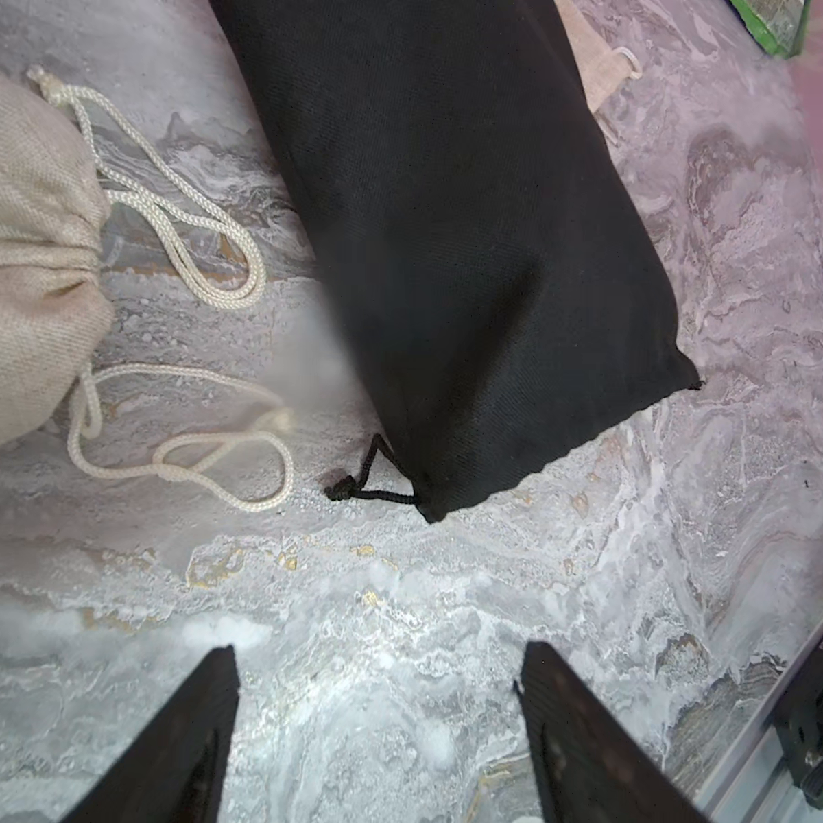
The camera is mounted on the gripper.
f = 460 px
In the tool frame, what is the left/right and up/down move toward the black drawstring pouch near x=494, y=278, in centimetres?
right by 4.2 cm, then up by 5.0 cm
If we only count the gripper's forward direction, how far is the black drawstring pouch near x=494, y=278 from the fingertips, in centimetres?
approximately 11.0 cm
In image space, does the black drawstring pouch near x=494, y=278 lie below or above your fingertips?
above
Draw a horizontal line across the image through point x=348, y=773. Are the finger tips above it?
yes
